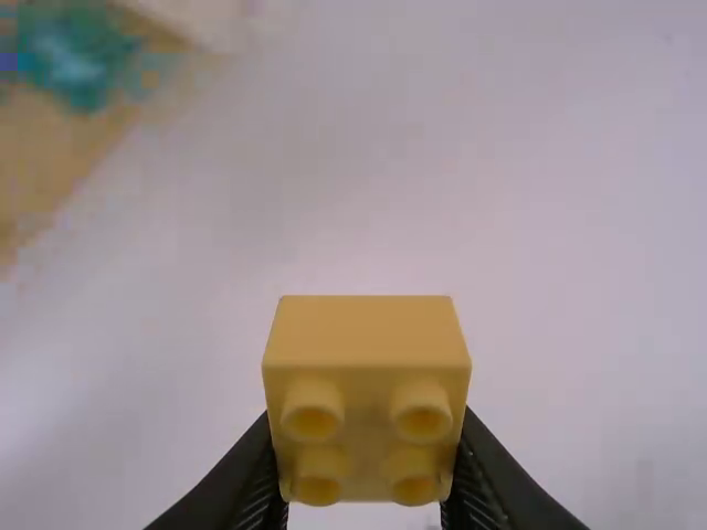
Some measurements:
Q1. Length of the straight line joining point (60, 359) and the yellow block at (367, 364)? (Unit: millimetres) Answer in JSON.
A1. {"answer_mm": 221}

Q2. Length of the straight line joining point (380, 242) and point (227, 473)? (Unit: millimetres) Answer in JSON.
A2. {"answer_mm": 195}

Q3. Length of the straight line joining point (236, 45) and point (326, 452)? (Unit: millimetres) Answer in JSON.
A3. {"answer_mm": 201}

Q4. Length of the straight line joining point (162, 360) and point (487, 161)? (Unit: millimetres) Answer in JSON.
A4. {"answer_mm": 216}

